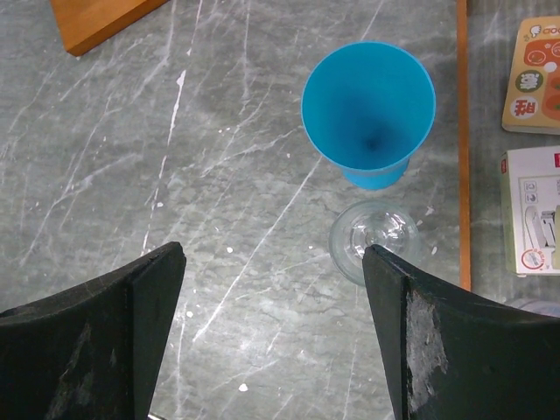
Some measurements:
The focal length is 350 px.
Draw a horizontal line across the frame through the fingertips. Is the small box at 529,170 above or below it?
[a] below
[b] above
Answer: b
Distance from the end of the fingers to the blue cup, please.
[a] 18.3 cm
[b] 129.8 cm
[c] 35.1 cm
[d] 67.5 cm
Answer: a
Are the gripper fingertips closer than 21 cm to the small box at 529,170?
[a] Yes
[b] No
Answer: b
